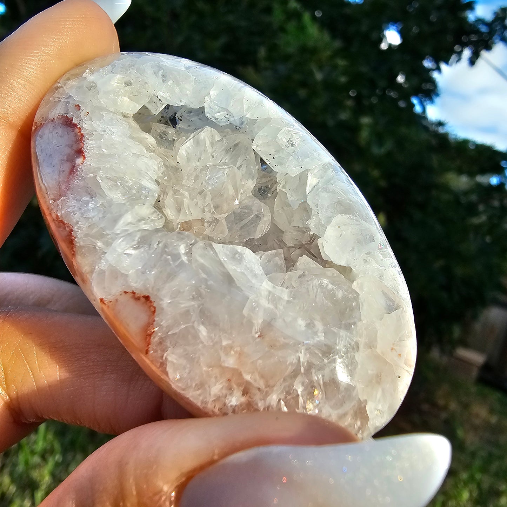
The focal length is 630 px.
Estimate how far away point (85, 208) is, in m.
0.081
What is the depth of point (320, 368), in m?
0.078
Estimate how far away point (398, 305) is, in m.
0.084
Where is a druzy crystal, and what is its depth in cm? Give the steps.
Position in the image: (221, 241)
Opposite edges: (60, 80), (392, 412)
Size in pixels = √((392 - 60)² + (412 - 80)²) = 470 px
Actual size ≈ 6.1 cm
Distance from the camera = focal length × actual size / size in pixels = 630 × 6.1 / 470 = 8.2 cm
